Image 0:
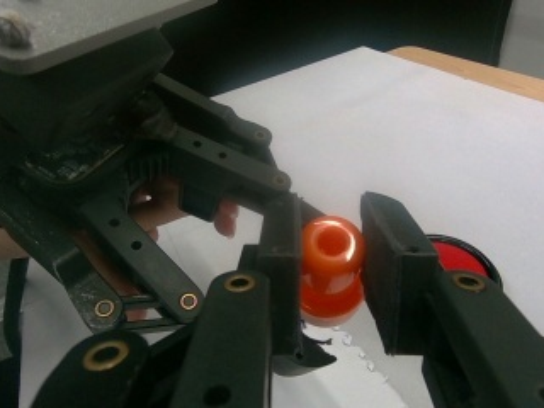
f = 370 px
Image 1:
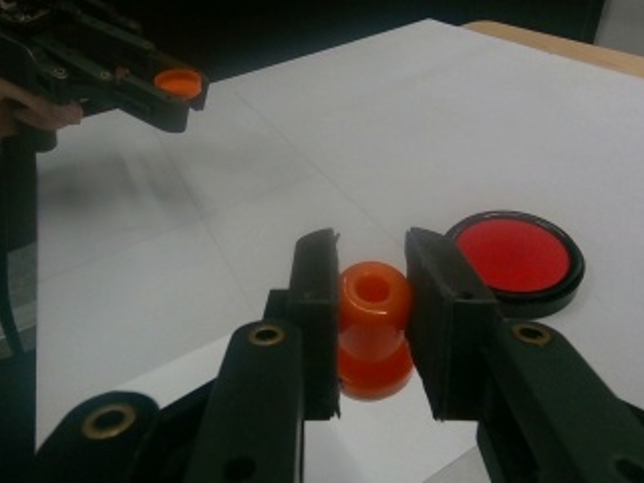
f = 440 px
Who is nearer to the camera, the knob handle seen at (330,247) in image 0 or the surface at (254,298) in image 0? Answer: The surface at (254,298) in image 0.
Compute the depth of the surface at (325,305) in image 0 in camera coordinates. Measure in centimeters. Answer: 9.6 cm.
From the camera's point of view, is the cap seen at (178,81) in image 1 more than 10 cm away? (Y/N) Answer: Y.
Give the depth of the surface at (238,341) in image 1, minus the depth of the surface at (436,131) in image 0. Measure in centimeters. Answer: -28.7 cm.
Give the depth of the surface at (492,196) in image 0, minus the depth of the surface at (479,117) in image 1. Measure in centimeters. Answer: -8.7 cm.
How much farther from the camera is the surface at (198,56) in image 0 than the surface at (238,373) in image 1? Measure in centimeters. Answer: 49.2 cm.
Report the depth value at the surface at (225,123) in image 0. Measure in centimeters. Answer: 14.8 cm.
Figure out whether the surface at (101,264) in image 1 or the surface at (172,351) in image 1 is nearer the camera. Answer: The surface at (172,351) in image 1.
